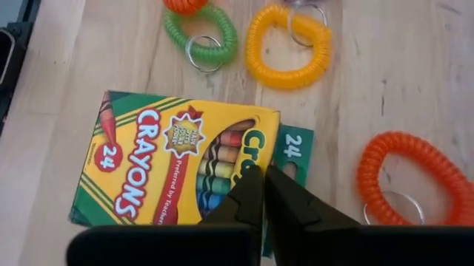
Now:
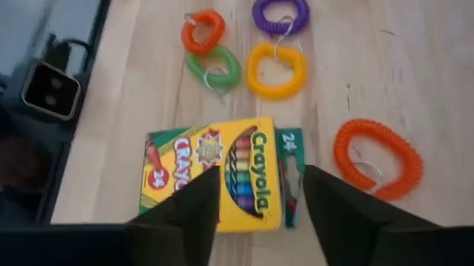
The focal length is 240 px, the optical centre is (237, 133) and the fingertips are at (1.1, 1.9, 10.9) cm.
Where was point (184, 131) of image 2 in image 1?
[155, 102]
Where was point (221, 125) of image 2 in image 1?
[206, 106]
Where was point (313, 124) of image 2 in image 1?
[330, 126]
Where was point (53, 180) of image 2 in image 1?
out of view
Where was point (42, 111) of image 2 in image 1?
out of view
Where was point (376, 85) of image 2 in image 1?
[424, 86]
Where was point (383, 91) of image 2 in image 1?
[433, 95]
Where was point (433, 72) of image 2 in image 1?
out of view
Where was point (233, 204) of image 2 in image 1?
[198, 217]
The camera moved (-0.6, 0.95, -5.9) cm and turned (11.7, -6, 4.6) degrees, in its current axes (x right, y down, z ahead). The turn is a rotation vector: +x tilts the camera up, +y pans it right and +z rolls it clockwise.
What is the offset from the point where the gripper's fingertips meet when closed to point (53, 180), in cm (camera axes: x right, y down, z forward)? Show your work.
Match in image 1: out of view, so can't triangulate
Depth ≈ 22.7 cm
Right of the camera ≈ -17.6 cm
Down from the camera ≈ 4.6 cm
From the fingertips = (right, down, depth) - fingertips = (-17.6, 4.6, 22.7) - (1.1, 1.9, 10.9) = (-18.7, 2.7, 11.8) cm
If I closed now, would that point be between the fingertips? no
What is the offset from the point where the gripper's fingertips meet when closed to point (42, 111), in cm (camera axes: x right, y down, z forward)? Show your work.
Match in image 1: out of view, so can't triangulate
Depth ≈ 21.2 cm
Right of the camera ≈ -17.4 cm
Down from the camera ≈ -2.0 cm
From the fingertips = (right, down, depth) - fingertips = (-17.4, -2.0, 21.2) - (1.1, 1.9, 10.9) = (-18.5, -3.9, 10.3) cm
If I closed now, would that point be between the fingertips? no
